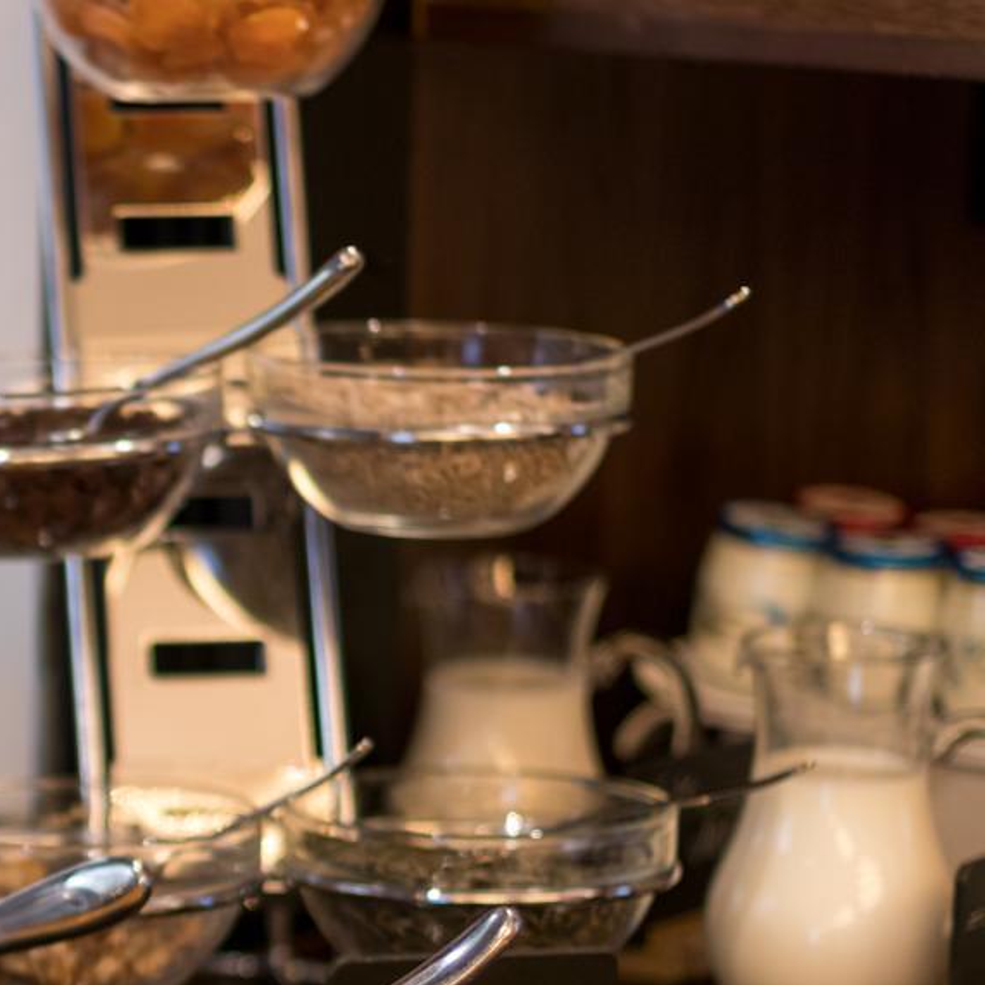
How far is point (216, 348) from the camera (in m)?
1.845
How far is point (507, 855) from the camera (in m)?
1.887
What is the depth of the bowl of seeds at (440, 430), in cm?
186.8
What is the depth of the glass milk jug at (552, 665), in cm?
214.1
